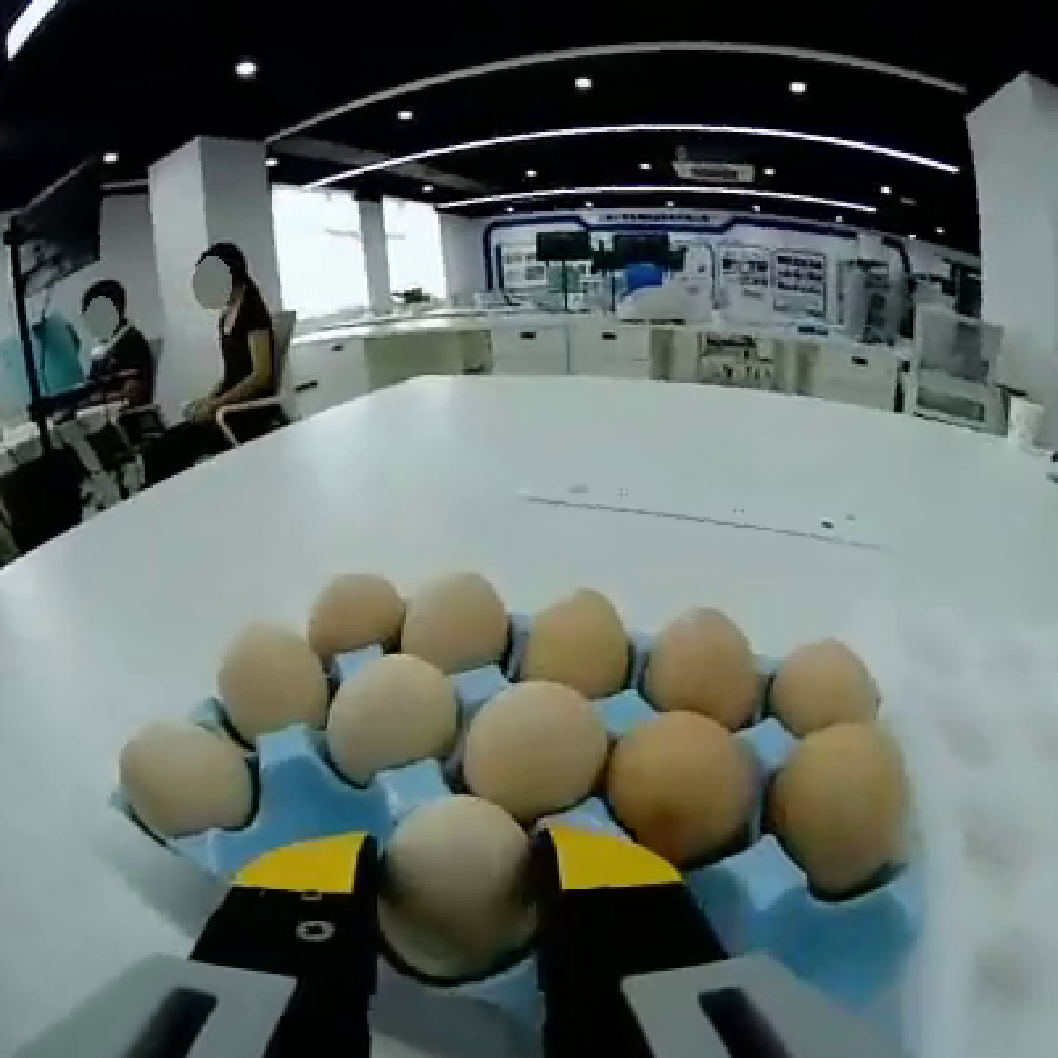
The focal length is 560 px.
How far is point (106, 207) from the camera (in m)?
3.52
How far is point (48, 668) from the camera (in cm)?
27.5
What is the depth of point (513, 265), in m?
6.07
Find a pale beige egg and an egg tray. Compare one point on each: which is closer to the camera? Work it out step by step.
Pale beige egg: at (391, 716), depth ~ 15.9 cm
Egg tray: at (850, 945), depth ~ 9.0 cm
Depths: 9.0 < 15.9
Closer: egg tray
